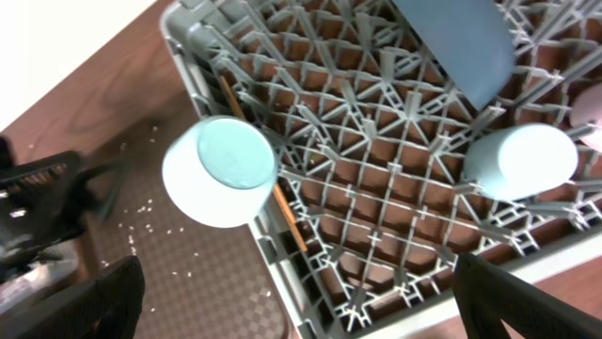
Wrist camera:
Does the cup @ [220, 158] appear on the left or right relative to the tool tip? left
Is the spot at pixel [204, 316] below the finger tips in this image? yes
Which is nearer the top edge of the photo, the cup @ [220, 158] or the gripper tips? the cup @ [220, 158]
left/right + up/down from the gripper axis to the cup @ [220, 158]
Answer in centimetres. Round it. left by 8, down by 4
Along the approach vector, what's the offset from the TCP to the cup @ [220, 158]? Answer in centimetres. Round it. 20
